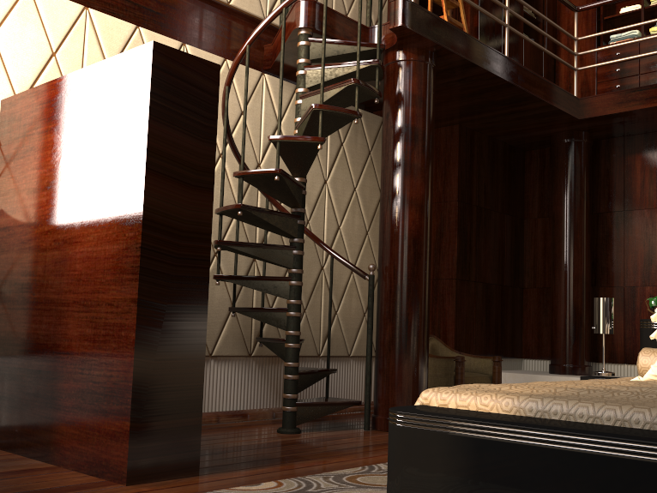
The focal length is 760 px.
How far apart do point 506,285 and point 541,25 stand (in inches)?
92.3

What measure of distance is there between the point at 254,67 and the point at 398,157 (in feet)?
3.87

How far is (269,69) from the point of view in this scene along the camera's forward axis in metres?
4.91

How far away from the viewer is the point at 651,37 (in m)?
5.44

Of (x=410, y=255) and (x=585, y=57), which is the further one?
(x=585, y=57)

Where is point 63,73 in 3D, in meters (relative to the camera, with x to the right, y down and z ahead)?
(-1.31, -0.86, 3.80)

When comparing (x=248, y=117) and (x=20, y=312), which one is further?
(x=248, y=117)

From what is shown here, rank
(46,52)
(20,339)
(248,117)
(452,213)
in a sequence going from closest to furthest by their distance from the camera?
1. (20,339)
2. (46,52)
3. (248,117)
4. (452,213)

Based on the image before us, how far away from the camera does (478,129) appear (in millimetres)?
6105

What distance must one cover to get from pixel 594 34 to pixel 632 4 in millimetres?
1270

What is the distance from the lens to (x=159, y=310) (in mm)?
2696

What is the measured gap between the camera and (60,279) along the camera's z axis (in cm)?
301

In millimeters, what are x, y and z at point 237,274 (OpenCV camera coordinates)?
(-544, 169, 4542)

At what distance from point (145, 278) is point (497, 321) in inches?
163

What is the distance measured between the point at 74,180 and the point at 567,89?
193 inches

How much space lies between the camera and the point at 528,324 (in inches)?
256

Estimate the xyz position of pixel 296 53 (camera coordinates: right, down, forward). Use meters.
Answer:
(-0.19, -1.16, 4.61)

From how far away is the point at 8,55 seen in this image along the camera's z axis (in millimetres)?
3598

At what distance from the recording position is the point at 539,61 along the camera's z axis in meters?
6.60

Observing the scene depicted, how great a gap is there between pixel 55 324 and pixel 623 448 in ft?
7.19

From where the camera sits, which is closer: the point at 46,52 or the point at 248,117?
the point at 46,52

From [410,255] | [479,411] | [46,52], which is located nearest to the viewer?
[479,411]

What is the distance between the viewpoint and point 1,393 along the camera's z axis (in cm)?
325
